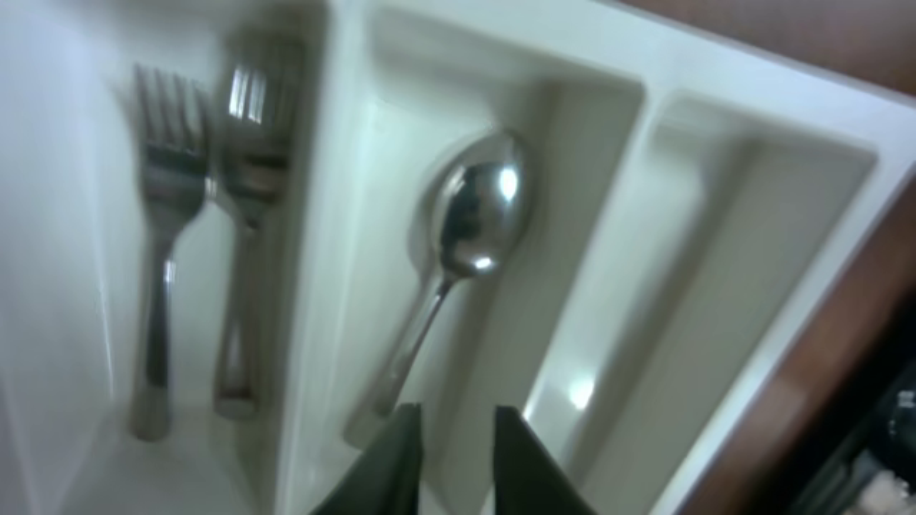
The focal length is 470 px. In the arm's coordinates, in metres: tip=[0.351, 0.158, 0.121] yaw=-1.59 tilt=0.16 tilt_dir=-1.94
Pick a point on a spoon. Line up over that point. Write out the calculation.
Spoon: pixel (481, 206)
Going straight down, the gripper lands at: (411, 202)
Offset right in the image ≈ 0.031 m
Offset up in the image ≈ -0.002 m
Image right, in the arm's axes = (cos(yaw), sin(yaw)) = (cos(-1.59), sin(-1.59)) = (-0.019, -1.000)
Image up, in the arm's axes = (-sin(yaw), cos(yaw)) = (1.000, -0.019)
Move = offset right · image right + offset up · image up = 0.031 · (-0.019, -1.000) + (-0.002) · (1.000, -0.019) = (-0.003, -0.031) m
Goal = tip + move = (0.351, 0.158) + (-0.003, -0.031) = (0.348, 0.127) m
Distance to move = √((-0.003)² + (-0.031)²) = 0.031 m
Already lined up (within 0.02 m)? 0.031 ≥ 0.02, so no
